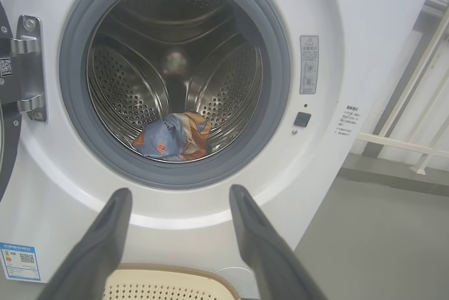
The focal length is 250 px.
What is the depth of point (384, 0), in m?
0.307
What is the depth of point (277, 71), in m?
0.359
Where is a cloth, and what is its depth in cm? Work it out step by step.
Location: (170, 140)
Opposite edges: (135, 140), (208, 134)
Size in the image = √((208 − 135)² + (140 − 134)²) = 73 px
Physical size ≈ 15.7 cm
Depth = focal length × physical size / size in the image = 250 × 15.7 / 73 = 53.8 cm
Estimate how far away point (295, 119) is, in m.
0.398
